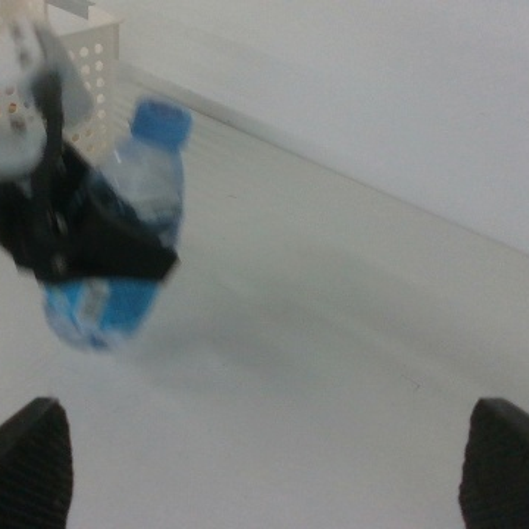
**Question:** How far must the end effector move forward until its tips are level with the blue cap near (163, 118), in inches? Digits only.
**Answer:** 9.7

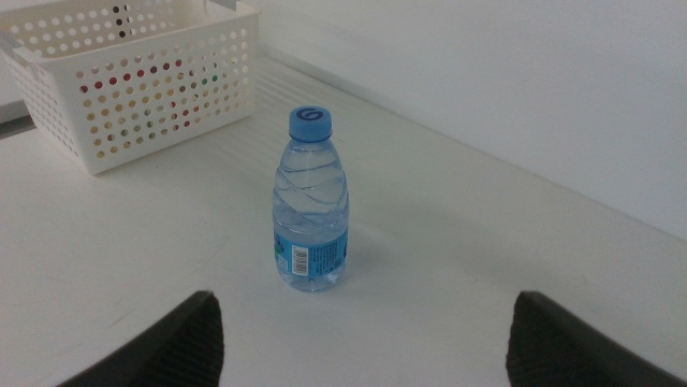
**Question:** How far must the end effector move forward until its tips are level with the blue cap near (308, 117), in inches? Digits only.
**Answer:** 9.7

